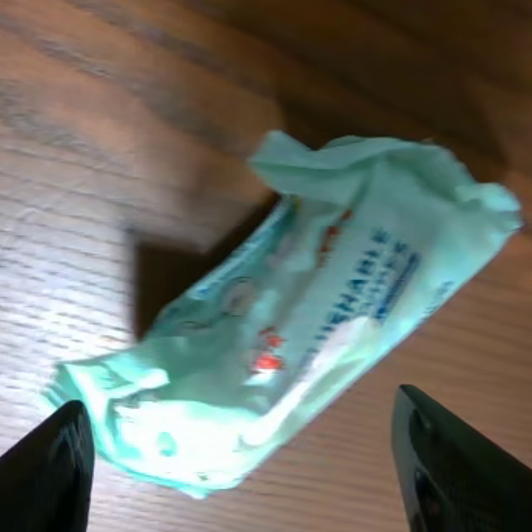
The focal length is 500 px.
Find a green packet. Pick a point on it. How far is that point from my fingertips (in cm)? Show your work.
Where the fingertips would meet: pixel (226, 437), depth: about 9.5 cm
Green packet: pixel (383, 228), depth: about 10.3 cm
Ahead = object depth - fingertip depth = 10.3 - 9.5 = 0.8 cm
Right of the fingertips: about 3.2 cm
Down from the fingertips: about -4.0 cm
Straight-line distance = sqrt(ahead^2 + right^2 + down^2) = sqrt(0.8^2 + 3.2^2 + (-4.0)^2) = 5.2 cm
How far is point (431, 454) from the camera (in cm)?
7.7
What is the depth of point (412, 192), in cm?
10.5
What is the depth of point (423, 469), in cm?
8.1
